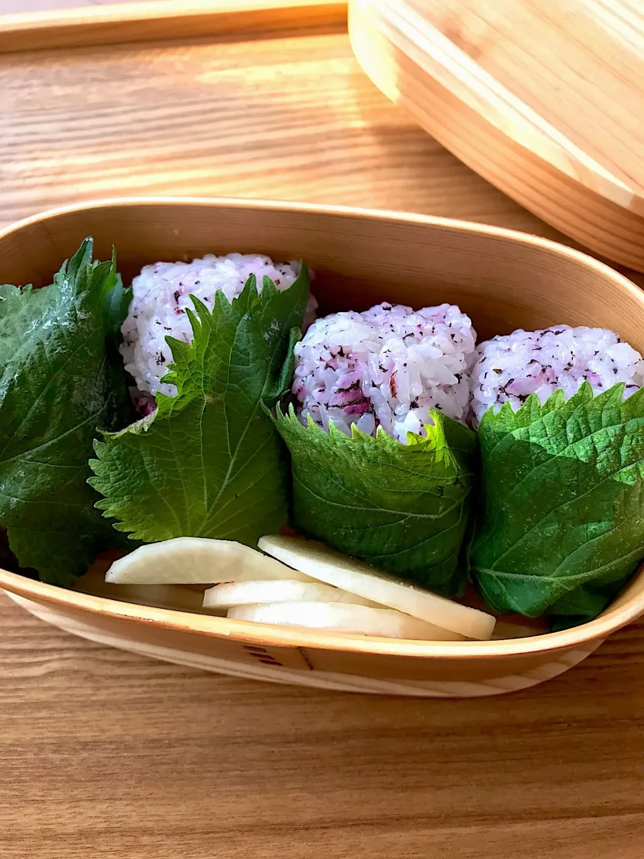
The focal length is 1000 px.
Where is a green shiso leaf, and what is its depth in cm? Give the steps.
Position in the image: (210, 426)
Edges: (156, 539), (303, 266)
Apparent size = sqrt((303 - 156)**2 + (539 - 266)**2) = 310 px
Physical size ~ 7.8 cm
Depth = focal length * physical size / apparent size = 1000 * 7.8 / 310 = 25.2 cm
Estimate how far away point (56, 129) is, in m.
0.307
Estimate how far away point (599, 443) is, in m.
0.226
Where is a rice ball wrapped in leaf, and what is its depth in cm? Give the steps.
Position in the image: (386, 437)
Edges: (376, 306), (398, 574)
Apparent size = sqrt((398 - 376)**2 + (574 - 306)**2) = 269 px
Physical size ~ 6.6 cm
Depth = focal length * physical size / apparent size = 1000 * 6.6 / 269 = 24.5 cm
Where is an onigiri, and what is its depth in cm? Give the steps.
Position in the image: (172, 305)
Edges: (123, 356), (260, 255)
Apparent size = sqrt((260 - 123)**2 + (356 - 255)**2) = 170 px
Physical size ~ 4.5 cm
Depth = focal length * physical size / apparent size = 1000 * 4.5 / 170 = 26.5 cm
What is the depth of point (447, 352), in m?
0.249
